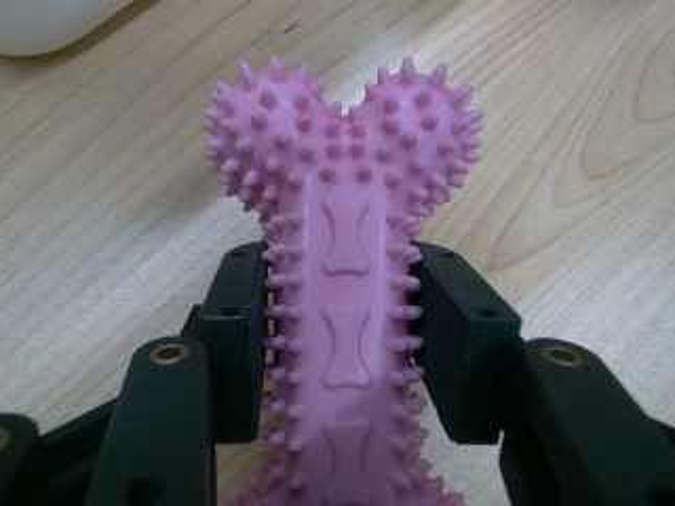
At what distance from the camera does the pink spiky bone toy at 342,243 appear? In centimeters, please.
Somewhere near 7.4 cm.
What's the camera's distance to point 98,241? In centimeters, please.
About 13.8 cm from the camera.
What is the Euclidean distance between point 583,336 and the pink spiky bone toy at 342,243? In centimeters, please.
Best guess: 10.3 cm.
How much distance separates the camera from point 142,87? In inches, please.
It's roughly 6.0 in from the lens.
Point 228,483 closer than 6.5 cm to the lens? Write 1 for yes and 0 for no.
0
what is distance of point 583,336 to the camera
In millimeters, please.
Roughly 143 mm from the viewpoint.
